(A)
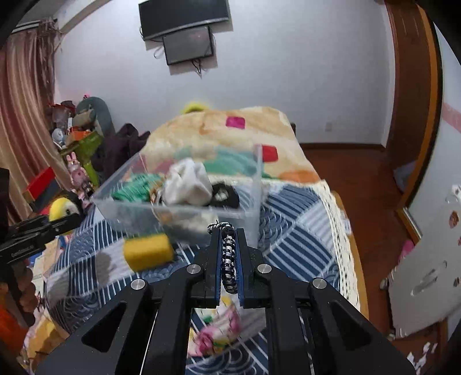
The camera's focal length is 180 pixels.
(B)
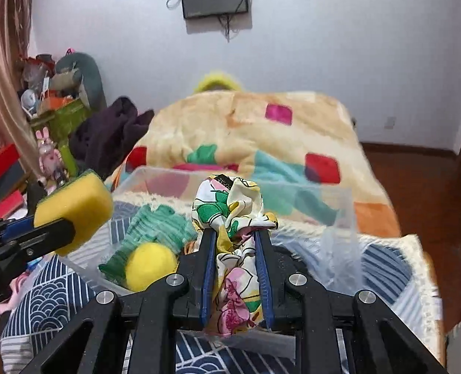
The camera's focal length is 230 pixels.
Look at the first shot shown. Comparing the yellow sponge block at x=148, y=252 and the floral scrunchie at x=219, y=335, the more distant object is the yellow sponge block.
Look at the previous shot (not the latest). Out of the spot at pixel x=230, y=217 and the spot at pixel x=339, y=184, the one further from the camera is the spot at pixel x=339, y=184.
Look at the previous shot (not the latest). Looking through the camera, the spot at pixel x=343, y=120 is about 1.42 meters away.
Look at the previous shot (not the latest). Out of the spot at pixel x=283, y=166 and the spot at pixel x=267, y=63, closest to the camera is the spot at pixel x=283, y=166.
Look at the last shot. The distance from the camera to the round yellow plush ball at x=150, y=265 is 0.16 meters.
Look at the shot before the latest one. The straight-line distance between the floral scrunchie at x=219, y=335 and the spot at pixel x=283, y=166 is 0.47 meters.
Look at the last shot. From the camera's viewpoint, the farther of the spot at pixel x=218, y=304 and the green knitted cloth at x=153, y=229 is the green knitted cloth at x=153, y=229.
